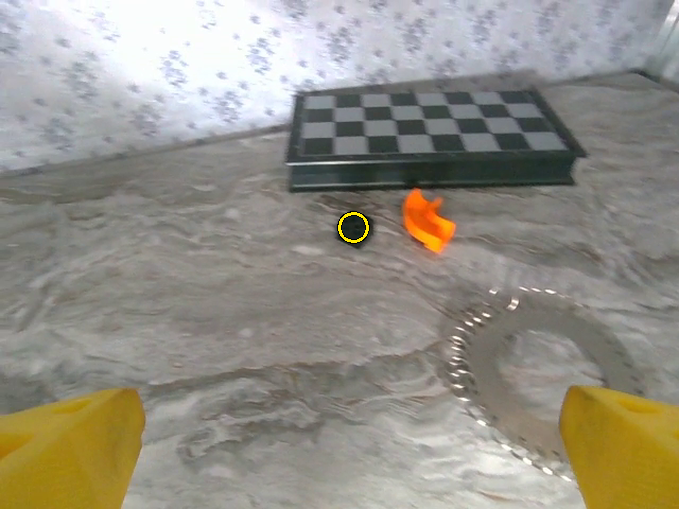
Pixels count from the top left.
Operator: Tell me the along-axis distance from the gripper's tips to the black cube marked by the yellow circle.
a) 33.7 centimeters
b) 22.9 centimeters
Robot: a
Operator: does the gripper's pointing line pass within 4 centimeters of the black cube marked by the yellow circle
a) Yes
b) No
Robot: b
